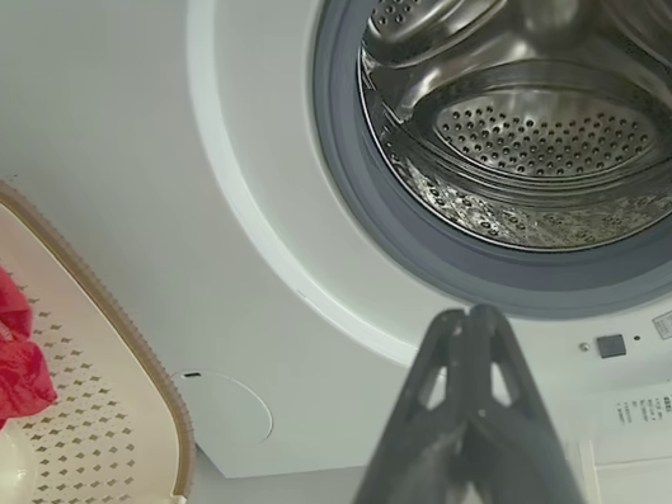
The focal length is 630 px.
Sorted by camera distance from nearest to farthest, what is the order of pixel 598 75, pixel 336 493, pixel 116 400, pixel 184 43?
pixel 184 43
pixel 116 400
pixel 598 75
pixel 336 493

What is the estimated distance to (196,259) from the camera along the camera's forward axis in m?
0.556

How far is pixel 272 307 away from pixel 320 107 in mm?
185

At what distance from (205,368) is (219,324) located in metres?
0.066

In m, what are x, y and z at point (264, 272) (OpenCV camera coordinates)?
(-0.057, 0.017, 0.540)

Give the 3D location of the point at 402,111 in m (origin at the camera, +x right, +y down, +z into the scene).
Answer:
(0.088, -0.189, 0.848)

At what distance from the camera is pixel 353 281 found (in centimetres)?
53.8

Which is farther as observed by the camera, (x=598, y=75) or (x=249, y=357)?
(x=598, y=75)

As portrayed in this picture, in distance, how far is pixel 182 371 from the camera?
25.40 inches

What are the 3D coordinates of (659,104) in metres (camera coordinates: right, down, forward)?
(0.393, -0.185, 0.713)

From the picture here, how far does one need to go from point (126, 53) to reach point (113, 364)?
23.3cm

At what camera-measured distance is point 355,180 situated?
0.488 meters

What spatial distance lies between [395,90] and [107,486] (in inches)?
22.40

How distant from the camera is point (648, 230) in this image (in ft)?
1.535

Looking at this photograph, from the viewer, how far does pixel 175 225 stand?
0.541m

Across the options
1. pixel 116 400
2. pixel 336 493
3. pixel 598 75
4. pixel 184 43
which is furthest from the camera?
pixel 336 493

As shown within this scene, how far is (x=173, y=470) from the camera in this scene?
1.711 ft

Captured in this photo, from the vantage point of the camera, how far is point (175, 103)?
478mm

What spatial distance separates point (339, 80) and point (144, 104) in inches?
5.57

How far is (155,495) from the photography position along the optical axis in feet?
1.689

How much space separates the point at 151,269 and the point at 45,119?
139mm

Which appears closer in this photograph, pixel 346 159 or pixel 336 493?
pixel 346 159

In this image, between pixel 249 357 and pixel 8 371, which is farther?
pixel 249 357
